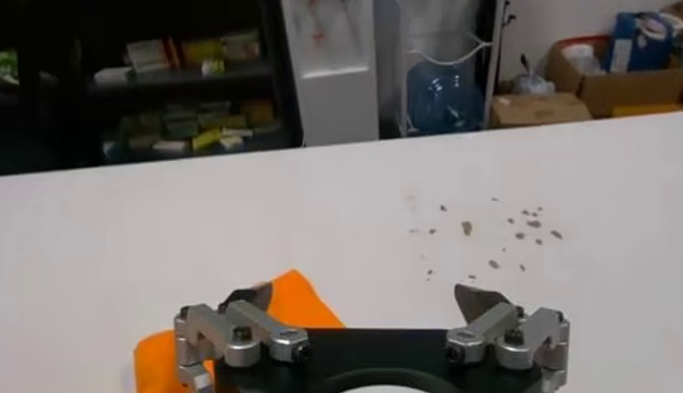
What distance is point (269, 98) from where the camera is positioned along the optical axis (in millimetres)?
1862

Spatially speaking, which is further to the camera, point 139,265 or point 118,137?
point 118,137

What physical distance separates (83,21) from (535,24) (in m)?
1.852

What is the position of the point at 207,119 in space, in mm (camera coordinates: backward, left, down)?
(-1791, 582, -334)

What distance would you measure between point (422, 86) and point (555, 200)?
1.289m

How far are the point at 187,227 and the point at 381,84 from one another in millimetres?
1452

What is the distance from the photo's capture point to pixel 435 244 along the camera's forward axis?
1.087 feet

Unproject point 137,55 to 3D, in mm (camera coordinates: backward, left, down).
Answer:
(-1620, 808, -557)

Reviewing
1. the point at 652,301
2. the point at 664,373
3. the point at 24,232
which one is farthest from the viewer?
the point at 24,232

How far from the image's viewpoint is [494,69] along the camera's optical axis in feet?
4.964

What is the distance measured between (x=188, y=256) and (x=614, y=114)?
5.790 feet

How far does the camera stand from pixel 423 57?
157.4 centimetres

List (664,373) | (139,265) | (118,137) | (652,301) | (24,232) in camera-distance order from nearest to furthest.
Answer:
(664,373), (652,301), (139,265), (24,232), (118,137)

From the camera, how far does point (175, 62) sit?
1672 mm

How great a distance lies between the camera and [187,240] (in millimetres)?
365

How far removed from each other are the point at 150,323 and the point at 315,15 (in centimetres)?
126.7

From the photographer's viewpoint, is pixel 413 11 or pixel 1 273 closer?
pixel 1 273

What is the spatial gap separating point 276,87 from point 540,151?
4.129 ft

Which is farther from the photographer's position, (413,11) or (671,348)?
(413,11)

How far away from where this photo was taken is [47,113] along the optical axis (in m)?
1.114

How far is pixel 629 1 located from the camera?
171.0 cm

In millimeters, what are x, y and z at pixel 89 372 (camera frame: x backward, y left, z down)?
(-273, 167, 117)

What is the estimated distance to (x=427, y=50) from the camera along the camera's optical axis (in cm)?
178.1
